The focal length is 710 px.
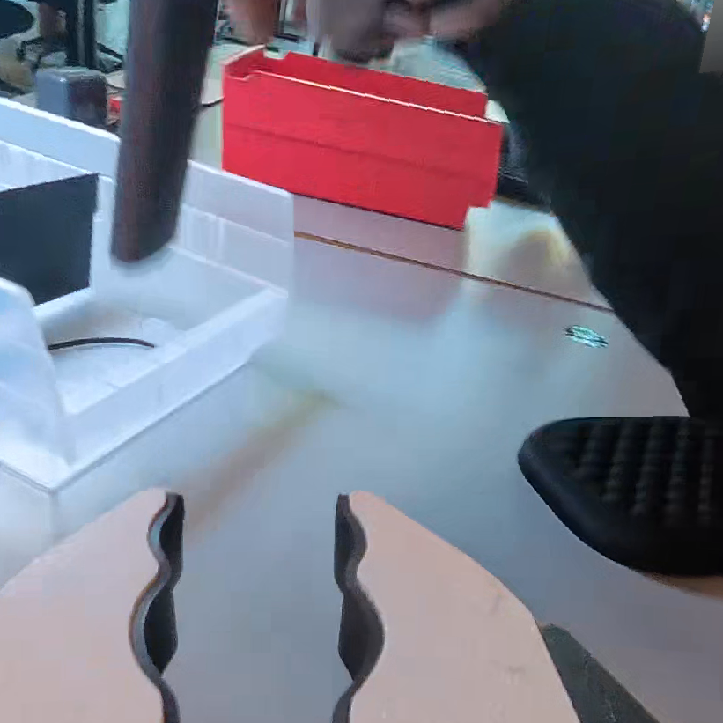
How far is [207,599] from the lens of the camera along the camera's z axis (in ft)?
0.917

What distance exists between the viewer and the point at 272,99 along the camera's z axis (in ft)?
2.577

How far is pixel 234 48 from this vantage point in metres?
1.735

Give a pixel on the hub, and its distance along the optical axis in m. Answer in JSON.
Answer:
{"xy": [158, 70], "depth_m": 0.205}

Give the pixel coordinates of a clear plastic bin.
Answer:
(175, 335)

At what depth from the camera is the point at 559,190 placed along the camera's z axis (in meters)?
0.374

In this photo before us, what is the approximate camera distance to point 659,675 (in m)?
0.304

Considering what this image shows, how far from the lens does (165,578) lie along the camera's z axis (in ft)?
0.310

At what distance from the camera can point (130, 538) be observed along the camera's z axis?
0.337ft

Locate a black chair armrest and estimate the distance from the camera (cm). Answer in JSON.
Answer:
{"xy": [679, 499], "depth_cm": 40.4}
